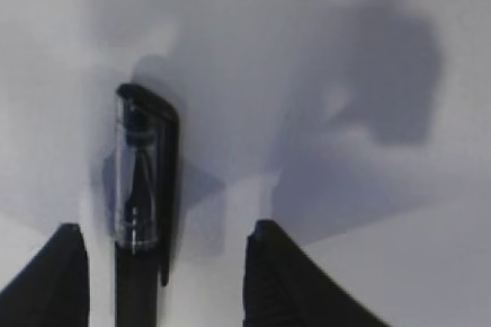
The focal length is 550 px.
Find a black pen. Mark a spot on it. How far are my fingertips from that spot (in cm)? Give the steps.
Where the fingertips would meet: at (163, 237), depth ≈ 12.1 cm
Black pen: at (148, 121), depth ≈ 11.3 cm
Forward = object depth − fingertip depth = 11.3 − 12.1 = -0.8 cm
Right of the fingertips ≈ -0.3 cm
Down from the fingertips ≈ -2.6 cm
Distance = √(forward² + right² + down²) = √((-0.8)² + (-0.3)² + (-2.6)²) = 2.7 cm
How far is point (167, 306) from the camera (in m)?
0.140
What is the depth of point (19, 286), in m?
0.090
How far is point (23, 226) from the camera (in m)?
0.135
